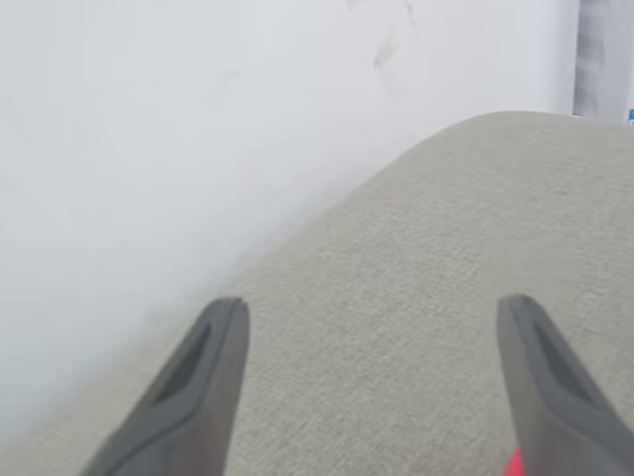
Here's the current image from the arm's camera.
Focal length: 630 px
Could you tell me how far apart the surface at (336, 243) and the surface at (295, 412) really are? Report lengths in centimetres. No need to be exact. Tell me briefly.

About 16cm.

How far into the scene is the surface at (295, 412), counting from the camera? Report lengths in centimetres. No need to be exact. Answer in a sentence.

Its depth is about 31cm.

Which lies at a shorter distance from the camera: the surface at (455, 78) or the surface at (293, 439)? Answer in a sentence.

The surface at (293, 439) is nearer.

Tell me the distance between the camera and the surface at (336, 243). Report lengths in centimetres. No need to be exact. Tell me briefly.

Depth: 45cm.

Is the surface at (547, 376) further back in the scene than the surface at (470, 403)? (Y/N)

N

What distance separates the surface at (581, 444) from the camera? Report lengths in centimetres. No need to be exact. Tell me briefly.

Around 7cm.

